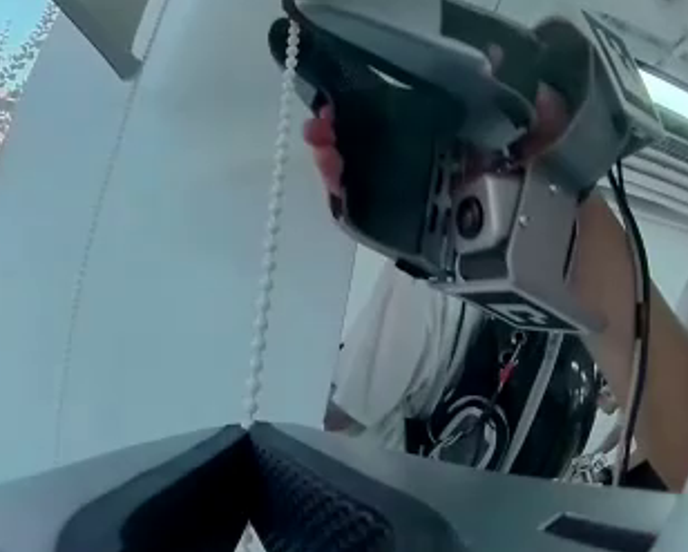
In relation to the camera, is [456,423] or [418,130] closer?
[418,130]

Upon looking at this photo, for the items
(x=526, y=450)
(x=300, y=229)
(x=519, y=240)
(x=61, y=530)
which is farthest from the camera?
(x=526, y=450)

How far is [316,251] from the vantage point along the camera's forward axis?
0.775ft

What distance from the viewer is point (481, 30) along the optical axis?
4.10 inches

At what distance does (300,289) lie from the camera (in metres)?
0.234

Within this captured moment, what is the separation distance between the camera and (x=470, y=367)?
0.566m

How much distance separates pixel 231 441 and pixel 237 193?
0.199 metres

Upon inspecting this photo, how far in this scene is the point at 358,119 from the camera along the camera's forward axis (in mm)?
137

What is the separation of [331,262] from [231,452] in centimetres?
16.1

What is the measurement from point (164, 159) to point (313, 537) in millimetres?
273

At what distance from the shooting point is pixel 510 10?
4.927 feet

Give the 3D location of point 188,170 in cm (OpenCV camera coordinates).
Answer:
(-12.2, -8.6, 24.3)

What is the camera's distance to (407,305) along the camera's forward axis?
0.566 metres

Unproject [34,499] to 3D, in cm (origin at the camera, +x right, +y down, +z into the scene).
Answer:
(-6.3, 5.2, 4.6)

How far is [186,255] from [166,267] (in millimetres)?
20

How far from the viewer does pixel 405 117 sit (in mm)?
138

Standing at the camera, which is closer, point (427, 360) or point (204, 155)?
point (204, 155)
